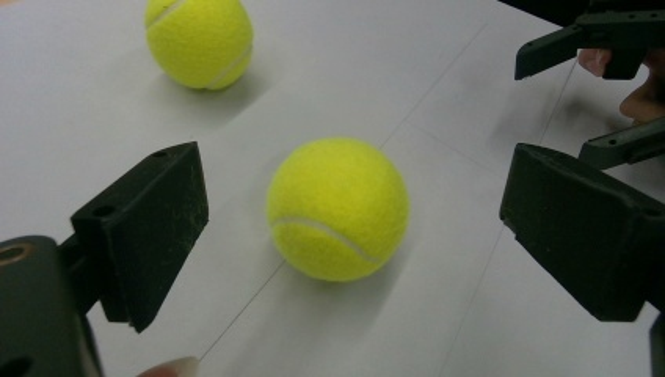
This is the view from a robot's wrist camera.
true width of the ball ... 0.06 m
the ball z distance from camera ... 0.13 m
